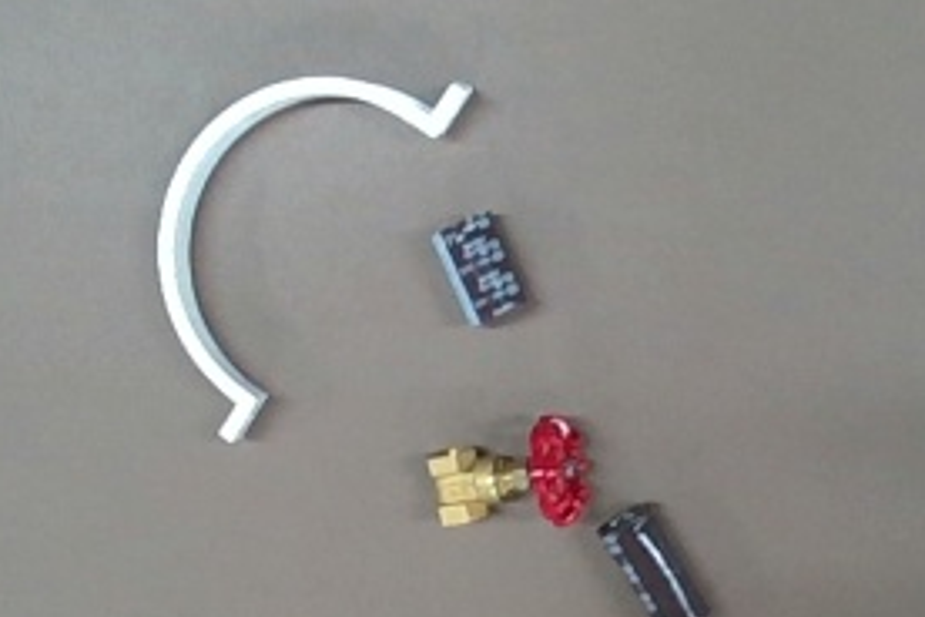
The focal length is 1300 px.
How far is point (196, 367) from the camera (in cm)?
63.8
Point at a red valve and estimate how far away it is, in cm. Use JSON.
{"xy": [554, 440], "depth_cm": 59.2}
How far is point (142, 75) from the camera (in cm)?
61.3
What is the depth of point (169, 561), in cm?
65.9
